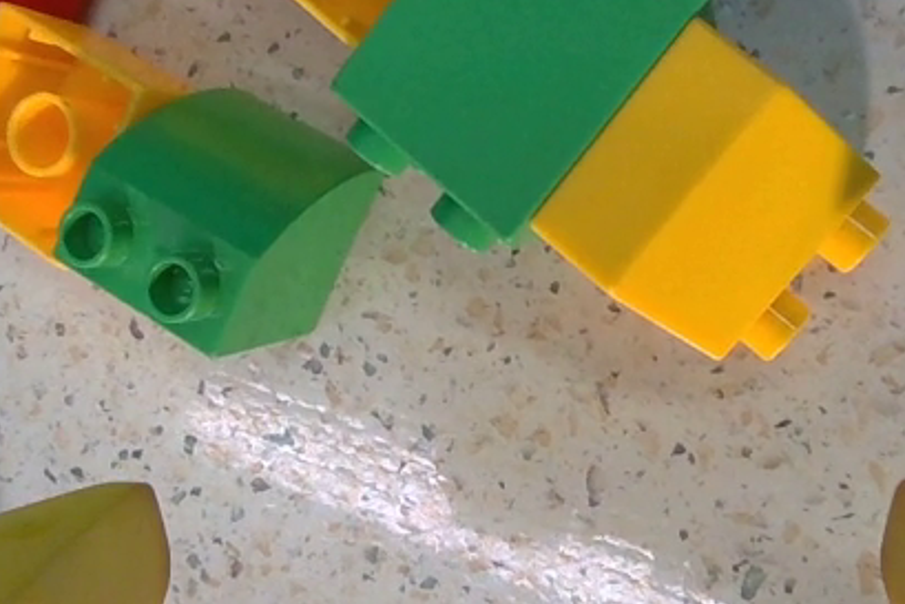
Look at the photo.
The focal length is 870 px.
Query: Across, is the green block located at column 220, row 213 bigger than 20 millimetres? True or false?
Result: True.
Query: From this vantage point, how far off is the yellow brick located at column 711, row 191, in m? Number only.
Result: 0.100
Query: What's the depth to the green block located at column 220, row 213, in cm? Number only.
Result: 12.1
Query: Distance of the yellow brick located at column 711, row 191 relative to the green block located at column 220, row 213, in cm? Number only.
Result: 6.7
